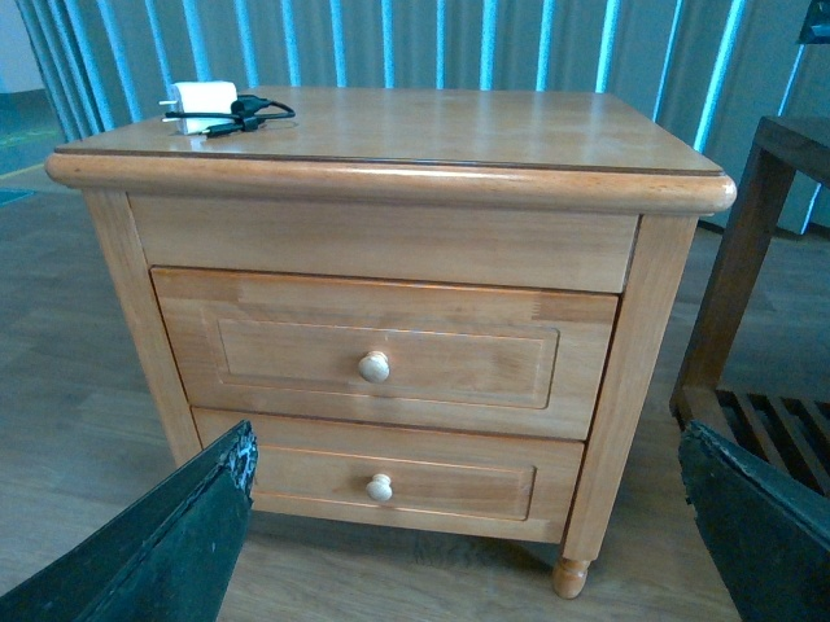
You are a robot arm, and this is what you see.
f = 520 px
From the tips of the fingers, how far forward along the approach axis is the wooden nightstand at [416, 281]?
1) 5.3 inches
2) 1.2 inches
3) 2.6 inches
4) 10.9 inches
4
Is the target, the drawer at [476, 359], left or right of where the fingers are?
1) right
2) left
1
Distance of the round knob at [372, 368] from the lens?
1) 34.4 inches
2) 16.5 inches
2
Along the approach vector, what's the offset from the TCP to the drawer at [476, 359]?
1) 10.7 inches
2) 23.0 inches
1
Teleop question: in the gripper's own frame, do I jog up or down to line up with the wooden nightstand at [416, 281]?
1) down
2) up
1
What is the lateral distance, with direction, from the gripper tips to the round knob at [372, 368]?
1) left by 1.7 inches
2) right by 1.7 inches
1
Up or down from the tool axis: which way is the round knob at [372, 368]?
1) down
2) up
1
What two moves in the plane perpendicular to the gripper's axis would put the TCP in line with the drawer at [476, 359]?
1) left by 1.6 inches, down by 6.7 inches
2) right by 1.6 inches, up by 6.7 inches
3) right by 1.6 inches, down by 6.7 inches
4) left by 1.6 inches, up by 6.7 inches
3
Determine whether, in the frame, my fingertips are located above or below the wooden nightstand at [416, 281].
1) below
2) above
1
